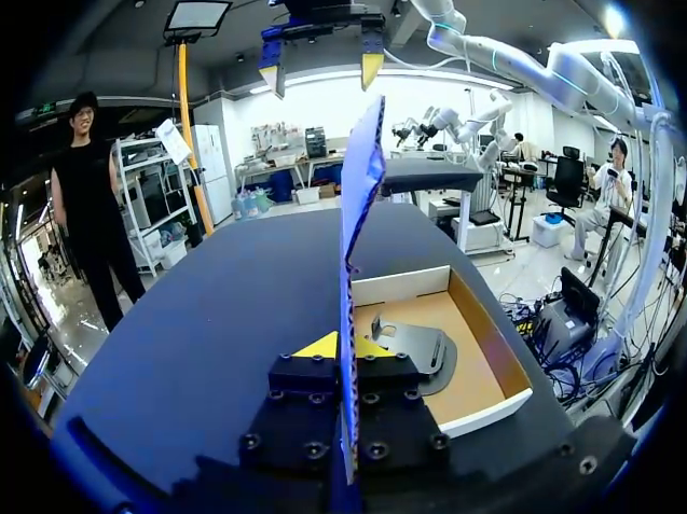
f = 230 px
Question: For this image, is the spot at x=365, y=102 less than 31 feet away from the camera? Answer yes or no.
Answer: Yes

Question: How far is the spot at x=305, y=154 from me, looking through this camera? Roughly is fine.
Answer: 14 feet

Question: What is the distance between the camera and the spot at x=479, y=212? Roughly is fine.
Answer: 6 feet

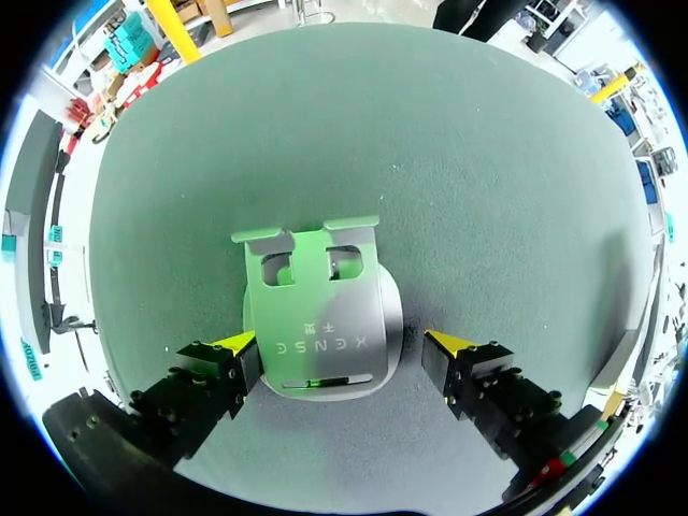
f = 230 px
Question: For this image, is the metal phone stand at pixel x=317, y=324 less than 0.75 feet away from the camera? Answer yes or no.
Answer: Yes

